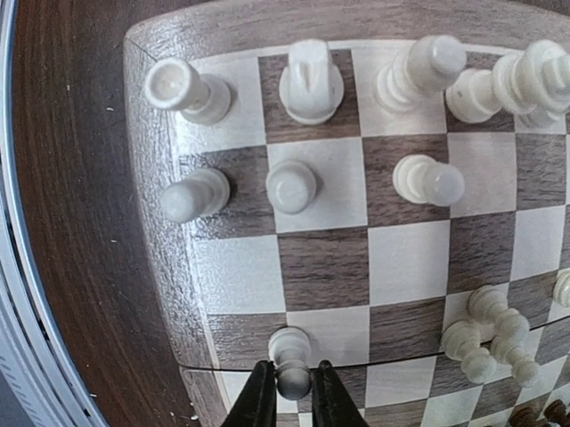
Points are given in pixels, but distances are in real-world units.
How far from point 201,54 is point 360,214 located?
0.076 m

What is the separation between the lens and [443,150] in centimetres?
9.2

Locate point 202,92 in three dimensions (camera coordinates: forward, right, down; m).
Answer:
(0.076, -0.024, -0.032)

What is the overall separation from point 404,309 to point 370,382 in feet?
0.126

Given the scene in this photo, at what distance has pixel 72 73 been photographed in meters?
0.117

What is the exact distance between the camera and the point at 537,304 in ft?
0.329

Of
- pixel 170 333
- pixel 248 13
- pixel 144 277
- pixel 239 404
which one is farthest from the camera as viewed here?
pixel 144 277

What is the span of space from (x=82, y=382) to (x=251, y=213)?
19.7 cm

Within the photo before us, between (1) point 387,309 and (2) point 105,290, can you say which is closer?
(1) point 387,309

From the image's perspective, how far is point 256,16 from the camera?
8.7 cm

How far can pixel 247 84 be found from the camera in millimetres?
92

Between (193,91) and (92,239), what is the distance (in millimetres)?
113

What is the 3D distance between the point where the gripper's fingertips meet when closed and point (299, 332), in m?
0.016

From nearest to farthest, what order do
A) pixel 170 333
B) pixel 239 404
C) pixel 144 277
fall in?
pixel 239 404 → pixel 170 333 → pixel 144 277

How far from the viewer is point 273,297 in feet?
0.345

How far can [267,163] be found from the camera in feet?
0.315

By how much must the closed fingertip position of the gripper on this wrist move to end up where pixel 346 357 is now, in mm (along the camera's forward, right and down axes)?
(17, 21, 3)

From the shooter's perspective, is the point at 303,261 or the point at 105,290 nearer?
the point at 303,261

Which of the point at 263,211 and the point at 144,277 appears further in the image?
the point at 144,277

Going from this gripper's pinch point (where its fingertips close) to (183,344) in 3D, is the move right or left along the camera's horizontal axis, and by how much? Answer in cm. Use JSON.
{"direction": "left", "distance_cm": 4.6}

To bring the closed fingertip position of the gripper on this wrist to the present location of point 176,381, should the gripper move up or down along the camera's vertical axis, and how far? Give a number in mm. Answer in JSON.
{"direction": "down", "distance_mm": 45}

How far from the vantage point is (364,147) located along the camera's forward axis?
0.306ft

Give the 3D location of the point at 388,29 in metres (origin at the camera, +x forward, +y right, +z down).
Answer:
(0.085, 0.033, -0.061)

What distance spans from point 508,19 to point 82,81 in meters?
0.193

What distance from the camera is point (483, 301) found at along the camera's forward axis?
0.095 m

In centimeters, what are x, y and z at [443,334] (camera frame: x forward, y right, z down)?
(10.4, 6.2, 5.0)

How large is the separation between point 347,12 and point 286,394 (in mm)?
124
